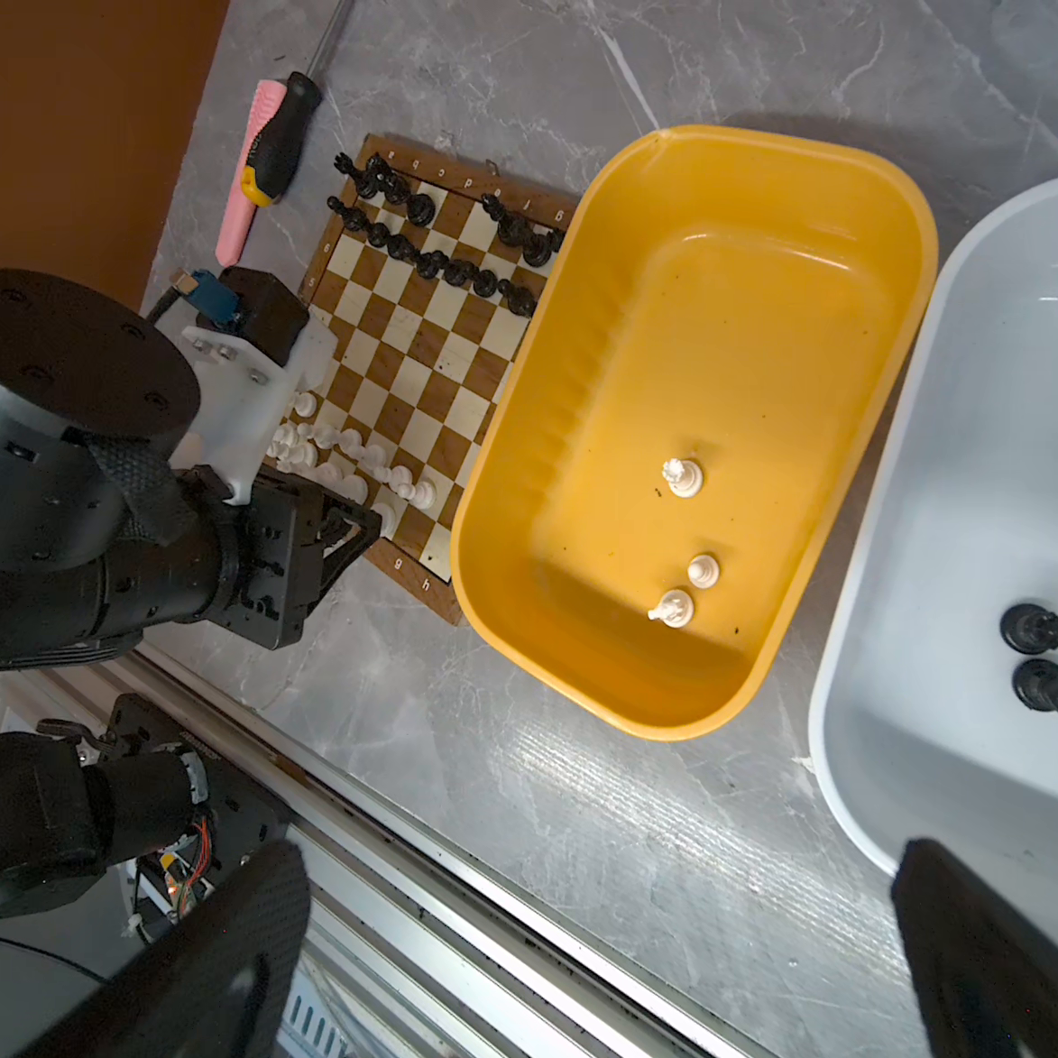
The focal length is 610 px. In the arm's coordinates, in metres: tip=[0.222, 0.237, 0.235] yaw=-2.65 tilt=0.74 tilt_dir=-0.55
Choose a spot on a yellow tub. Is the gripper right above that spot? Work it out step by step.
Yellow tub: at (736, 295)
Going straight down, the gripper lands at: (783, 700)
Gap right in the picture ~ -0.014 m
Gap up in the picture ~ 0.196 m
Picture right, in the arm's axes = (cos(yaw), sin(yaw)) = (cos(-2.65), sin(-2.65)) = (-0.882, -0.472)
Picture up, in the arm's axes = (-sin(yaw), cos(yaw)) = (0.472, -0.882)
Move = gap right * picture right + gap up * picture up = -0.014 * (-0.882, -0.472) + 0.196 * (0.472, -0.882) = (0.105, -0.166) m
New position = tip + move = (0.222, 0.237) + (0.105, -0.166) = (0.327, 0.071) m
Length of the move = sqrt(0.105**2 + (-0.166)**2) = 0.196 m
Lined up (within 0.02 m)? 0.196 >= 0.02, so no
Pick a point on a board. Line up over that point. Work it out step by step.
Board: at (429, 344)
Going straight down, the gripper lands at: (783, 700)
Gap right in the picture ~ -0.205 m
Gap up in the picture ~ 0.199 m
Picture right, in the arm's axes = (cos(yaw), sin(yaw)) = (cos(-2.65), sin(-2.65)) = (-0.882, -0.472)
Picture up, in the arm's axes = (-sin(yaw), cos(yaw)) = (0.472, -0.882)
Move = gap right * picture right + gap up * picture up = -0.205 * (-0.882, -0.472) + 0.199 * (0.472, -0.882) = (0.275, -0.079) m
New position = tip + move = (0.222, 0.237) + (0.275, -0.079) = (0.497, 0.158) m
Length of the move = sqrt(0.275**2 + (-0.079)**2) = 0.286 m
Lined up before the move (within 0.02 m)? 0.286 >= 0.02, so no
